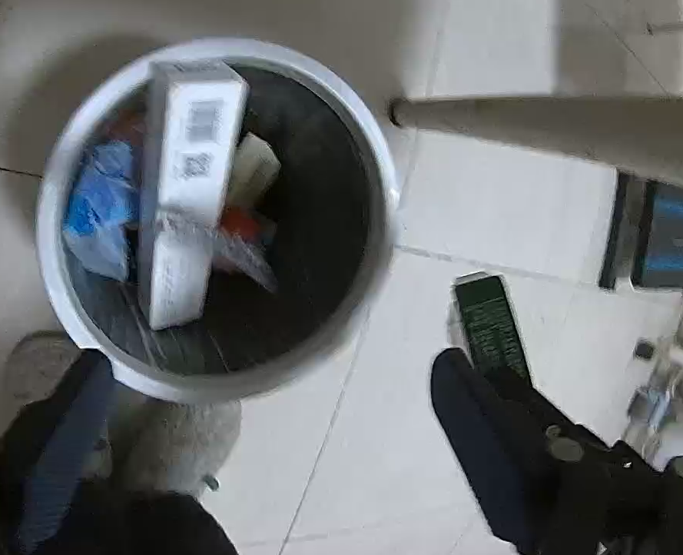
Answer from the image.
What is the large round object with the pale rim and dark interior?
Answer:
A trash bin
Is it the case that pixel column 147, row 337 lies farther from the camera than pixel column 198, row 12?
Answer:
nope
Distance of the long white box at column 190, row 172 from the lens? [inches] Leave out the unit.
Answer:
11.0
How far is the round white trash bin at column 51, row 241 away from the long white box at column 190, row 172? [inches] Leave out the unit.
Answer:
3.9
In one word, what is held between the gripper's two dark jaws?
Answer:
Nothing
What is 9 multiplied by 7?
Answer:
63
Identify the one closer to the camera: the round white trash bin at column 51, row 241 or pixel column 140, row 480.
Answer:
round white trash bin at column 51, row 241
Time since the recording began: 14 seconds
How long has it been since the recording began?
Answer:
14 seconds
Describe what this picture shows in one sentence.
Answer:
Seen from above, a round trash bin holding a white box and other litter stands on a pale tiled floor, with a dark green box lying nearby and an open black gripper in the foreground.
